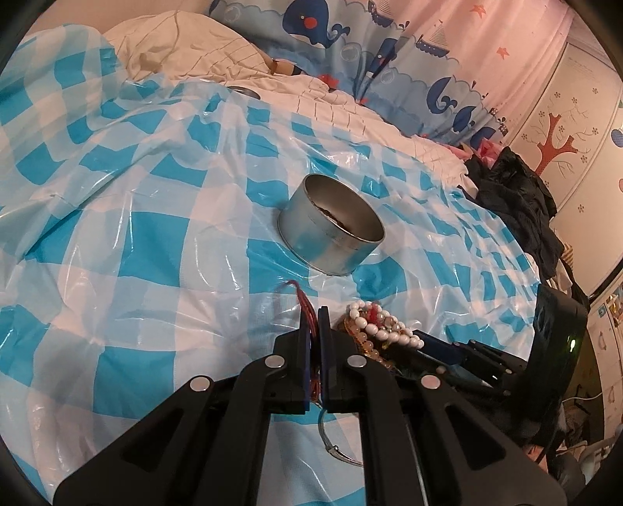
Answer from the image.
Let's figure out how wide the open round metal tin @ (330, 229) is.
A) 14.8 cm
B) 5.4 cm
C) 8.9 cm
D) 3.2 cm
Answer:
C)
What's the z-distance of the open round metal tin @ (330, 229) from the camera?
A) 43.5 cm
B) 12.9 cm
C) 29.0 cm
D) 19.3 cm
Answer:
D)
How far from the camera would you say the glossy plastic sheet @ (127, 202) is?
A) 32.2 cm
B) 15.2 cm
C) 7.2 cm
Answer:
B)
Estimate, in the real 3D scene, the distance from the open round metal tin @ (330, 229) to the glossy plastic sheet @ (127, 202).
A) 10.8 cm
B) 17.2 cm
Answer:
B)
